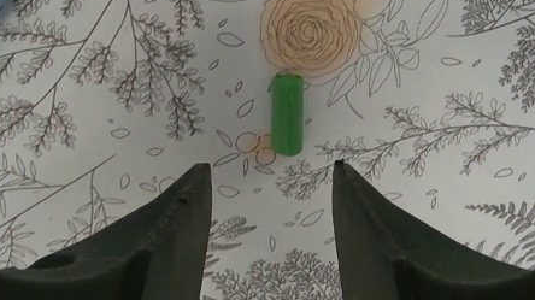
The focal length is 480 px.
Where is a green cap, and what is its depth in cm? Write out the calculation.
Pixel: (284, 86)
Opposite edges: (287, 74), (287, 156)
Span in the image = 156 - 74 = 82 px
True span ≈ 3.2 cm
Distance = focal length * true span / span in the image = 480 * 3.2 / 82 = 18.7 cm
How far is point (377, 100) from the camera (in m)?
0.193
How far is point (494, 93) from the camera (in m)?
0.198
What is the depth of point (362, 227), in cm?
9.5
